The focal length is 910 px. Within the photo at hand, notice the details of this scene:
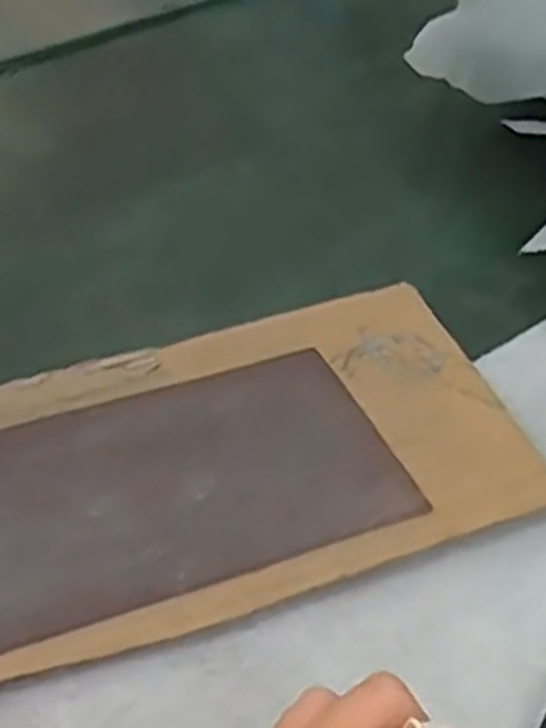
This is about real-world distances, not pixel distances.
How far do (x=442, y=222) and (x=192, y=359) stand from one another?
0.536 feet

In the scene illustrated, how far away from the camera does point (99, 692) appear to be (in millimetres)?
306

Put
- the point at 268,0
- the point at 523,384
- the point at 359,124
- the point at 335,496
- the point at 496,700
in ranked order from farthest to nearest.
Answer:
the point at 268,0 → the point at 359,124 → the point at 523,384 → the point at 335,496 → the point at 496,700

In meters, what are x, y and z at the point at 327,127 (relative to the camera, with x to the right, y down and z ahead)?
(0.031, -0.137, 0.534)

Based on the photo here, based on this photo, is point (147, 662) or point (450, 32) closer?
point (147, 662)

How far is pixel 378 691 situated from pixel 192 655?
88 millimetres

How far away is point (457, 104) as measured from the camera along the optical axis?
0.53m

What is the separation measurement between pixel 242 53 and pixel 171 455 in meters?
0.31

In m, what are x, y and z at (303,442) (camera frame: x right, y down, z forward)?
(0.012, 0.032, 0.371)

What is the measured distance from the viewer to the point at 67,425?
1.241 ft

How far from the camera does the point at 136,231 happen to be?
46.1 centimetres

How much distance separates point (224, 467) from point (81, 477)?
0.06 meters

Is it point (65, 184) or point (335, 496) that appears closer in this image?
point (335, 496)

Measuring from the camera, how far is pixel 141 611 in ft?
1.06

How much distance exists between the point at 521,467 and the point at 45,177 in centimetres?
29.1

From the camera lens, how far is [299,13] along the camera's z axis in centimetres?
60.9

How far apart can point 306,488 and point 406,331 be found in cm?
9.8

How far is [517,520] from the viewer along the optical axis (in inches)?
13.75

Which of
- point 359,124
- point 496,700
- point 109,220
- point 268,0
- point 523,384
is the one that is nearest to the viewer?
point 496,700

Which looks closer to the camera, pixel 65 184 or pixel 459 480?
pixel 459 480

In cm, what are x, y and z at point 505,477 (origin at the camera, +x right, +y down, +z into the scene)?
(9.1, 4.4, 35.6)

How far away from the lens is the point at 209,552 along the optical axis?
1.111 feet
